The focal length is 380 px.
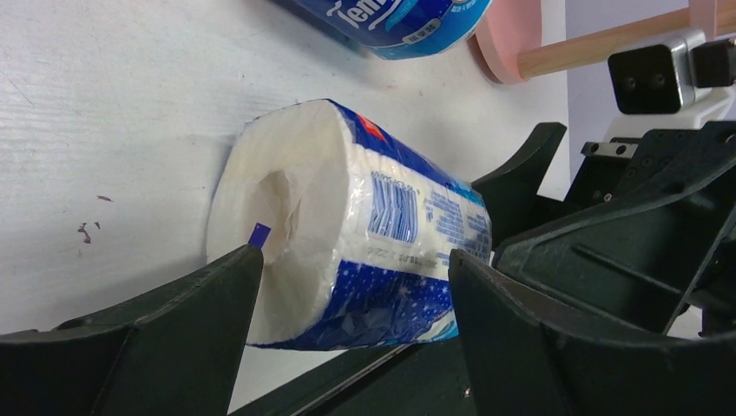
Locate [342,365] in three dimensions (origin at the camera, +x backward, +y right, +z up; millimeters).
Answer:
(-269, -17, -110)

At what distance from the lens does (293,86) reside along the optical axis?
0.23m

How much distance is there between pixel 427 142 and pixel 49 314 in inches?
11.30

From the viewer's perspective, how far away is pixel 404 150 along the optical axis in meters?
0.16

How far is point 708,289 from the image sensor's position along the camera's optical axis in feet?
0.73

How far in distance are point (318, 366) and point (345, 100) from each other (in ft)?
0.60

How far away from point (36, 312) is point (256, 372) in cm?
11.0

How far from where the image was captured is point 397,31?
0.21m

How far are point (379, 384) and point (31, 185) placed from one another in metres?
0.26

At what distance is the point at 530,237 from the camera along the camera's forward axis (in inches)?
6.31

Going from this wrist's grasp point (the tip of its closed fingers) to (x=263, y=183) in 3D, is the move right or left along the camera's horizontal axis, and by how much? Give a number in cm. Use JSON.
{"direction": "left", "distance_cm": 3.7}

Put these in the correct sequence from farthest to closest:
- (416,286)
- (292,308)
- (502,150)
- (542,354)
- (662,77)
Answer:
(502,150) > (662,77) > (416,286) > (292,308) > (542,354)

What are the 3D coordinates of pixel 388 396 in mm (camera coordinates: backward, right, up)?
(-305, 18, -150)

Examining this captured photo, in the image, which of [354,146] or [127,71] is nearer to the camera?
[354,146]

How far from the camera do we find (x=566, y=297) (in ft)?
0.54

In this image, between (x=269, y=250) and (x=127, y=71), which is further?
(x=127, y=71)

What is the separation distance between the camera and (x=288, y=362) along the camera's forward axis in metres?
0.23

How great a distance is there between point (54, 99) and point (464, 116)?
34.1cm

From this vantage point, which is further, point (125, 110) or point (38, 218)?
point (125, 110)

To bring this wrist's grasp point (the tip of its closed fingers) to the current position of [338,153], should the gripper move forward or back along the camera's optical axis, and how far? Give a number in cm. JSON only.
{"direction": "back", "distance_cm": 1.8}

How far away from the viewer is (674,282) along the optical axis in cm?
16.1

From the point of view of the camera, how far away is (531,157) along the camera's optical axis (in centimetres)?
25.3

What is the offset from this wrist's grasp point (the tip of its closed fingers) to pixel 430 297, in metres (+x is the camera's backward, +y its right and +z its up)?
(-0.010, 0.033, -0.019)

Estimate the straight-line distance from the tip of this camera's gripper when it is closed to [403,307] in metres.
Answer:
0.03

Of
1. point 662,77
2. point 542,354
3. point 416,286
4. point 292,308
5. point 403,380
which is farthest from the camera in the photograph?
point 403,380

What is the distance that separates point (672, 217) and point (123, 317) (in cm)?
20.7

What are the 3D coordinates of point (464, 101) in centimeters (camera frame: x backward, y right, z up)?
(-39.4, 10.4, 11.7)
